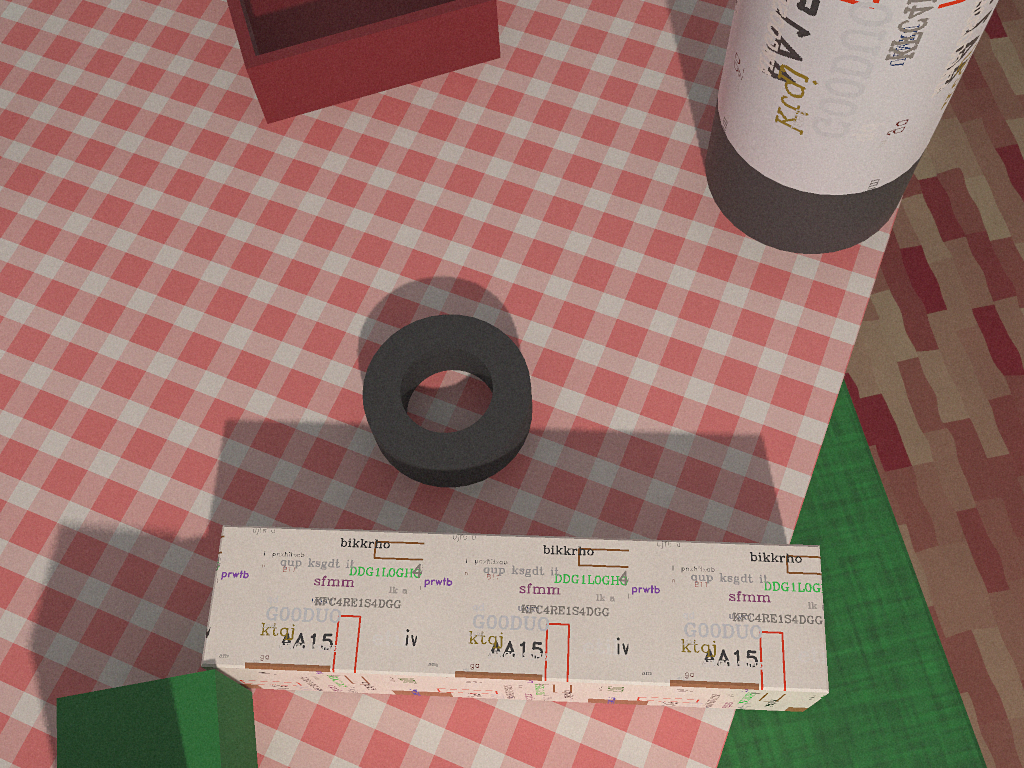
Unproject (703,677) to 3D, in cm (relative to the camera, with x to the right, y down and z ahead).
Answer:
(5.5, 8.4, 32.4)

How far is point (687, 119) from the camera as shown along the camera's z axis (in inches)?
17.79

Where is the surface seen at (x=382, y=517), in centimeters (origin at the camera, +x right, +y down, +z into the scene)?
(-4.5, 4.6, 39.0)

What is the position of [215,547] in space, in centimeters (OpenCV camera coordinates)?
(-10.2, 5.6, 38.8)

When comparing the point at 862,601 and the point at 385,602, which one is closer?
the point at 385,602

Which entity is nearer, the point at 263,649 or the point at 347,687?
the point at 263,649

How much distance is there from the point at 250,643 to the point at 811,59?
9.42 inches

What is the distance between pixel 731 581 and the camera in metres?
0.335

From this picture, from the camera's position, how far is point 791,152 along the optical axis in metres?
0.374

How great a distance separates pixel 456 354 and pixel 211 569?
112 millimetres

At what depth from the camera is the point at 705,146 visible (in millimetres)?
446

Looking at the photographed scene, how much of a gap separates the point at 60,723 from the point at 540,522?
6.33 inches

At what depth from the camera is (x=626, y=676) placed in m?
0.325

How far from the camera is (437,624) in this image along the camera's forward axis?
334 mm

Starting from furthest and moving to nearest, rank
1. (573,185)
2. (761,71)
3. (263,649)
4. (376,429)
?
(573,185) > (376,429) > (761,71) > (263,649)

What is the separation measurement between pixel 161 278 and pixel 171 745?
186 millimetres

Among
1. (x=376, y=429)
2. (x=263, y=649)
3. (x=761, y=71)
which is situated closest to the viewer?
(x=263, y=649)

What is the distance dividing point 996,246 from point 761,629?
1.226 metres

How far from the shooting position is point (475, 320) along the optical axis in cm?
39.8

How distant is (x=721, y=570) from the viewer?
1.105ft

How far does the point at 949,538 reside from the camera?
1.260 m

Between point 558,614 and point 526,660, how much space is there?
16 millimetres

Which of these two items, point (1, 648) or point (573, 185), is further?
point (573, 185)
